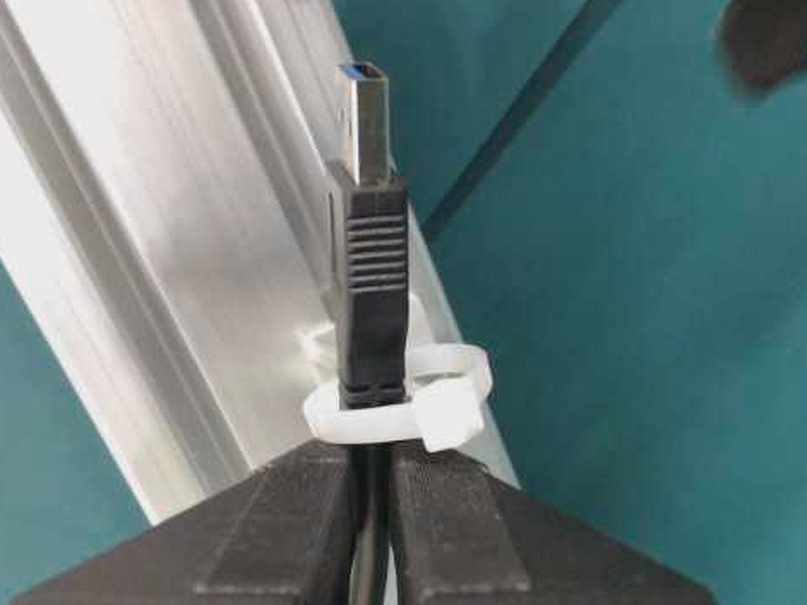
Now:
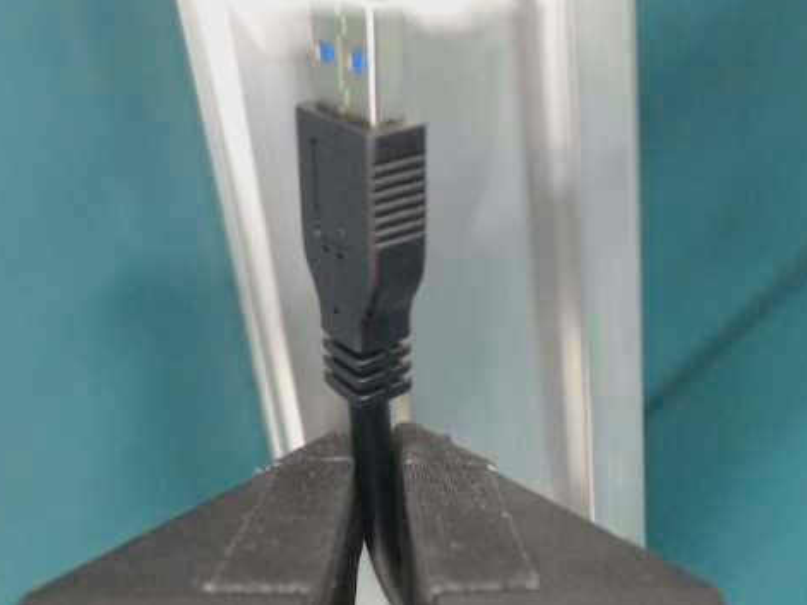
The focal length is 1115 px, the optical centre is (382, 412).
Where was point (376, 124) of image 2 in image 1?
moved
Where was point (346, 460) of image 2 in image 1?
on the gripper
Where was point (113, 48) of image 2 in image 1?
out of view
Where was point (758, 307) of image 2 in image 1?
[495, 37]
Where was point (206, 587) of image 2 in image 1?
on the gripper
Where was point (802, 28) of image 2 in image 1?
out of view
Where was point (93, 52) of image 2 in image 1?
out of view
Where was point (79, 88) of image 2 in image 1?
out of view
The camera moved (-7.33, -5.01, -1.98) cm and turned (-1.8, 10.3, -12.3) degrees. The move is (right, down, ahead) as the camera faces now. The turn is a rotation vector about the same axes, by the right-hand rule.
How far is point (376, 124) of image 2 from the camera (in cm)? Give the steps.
Match in image 1: it moved, so can't triangulate
Depth by eye ~ 11.3 cm
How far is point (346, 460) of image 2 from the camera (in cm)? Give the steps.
Match in image 1: it moves with the camera, so can't triangulate
Depth by eye ~ 13.3 cm
